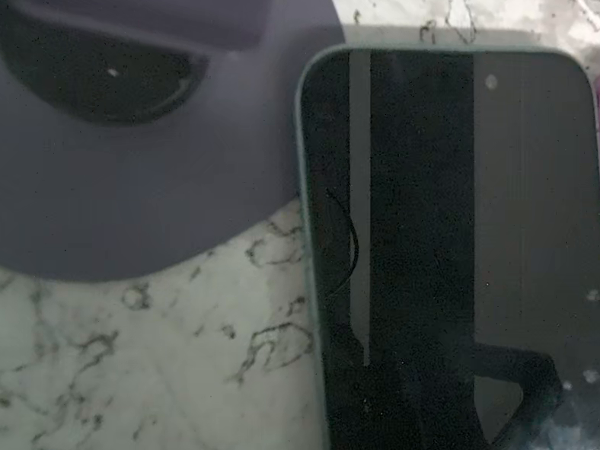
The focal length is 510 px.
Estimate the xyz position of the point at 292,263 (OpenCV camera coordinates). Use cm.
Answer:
(0.0, 0.8, 11.7)

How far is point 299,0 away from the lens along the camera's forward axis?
117 millimetres

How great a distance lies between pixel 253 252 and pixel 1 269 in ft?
0.136

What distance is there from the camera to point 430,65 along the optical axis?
0.356 feet

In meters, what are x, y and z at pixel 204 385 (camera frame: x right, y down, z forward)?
(-0.017, 0.030, 0.116)

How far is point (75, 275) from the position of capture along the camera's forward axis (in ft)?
0.376

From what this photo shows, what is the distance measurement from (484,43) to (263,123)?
2.22 inches

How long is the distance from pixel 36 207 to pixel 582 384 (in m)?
0.118

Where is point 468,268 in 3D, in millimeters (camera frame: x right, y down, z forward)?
(37, 9, 110)

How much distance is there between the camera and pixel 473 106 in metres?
0.109

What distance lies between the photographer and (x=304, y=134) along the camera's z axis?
110 millimetres

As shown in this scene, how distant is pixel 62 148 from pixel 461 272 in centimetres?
7.9

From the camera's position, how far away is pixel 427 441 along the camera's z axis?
4.31 inches

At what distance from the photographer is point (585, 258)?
0.110 metres

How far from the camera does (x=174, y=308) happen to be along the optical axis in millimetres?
116

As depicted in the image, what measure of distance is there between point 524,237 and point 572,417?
4.3 cm

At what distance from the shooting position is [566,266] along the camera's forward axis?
4.33 inches

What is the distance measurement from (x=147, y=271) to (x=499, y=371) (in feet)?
0.247
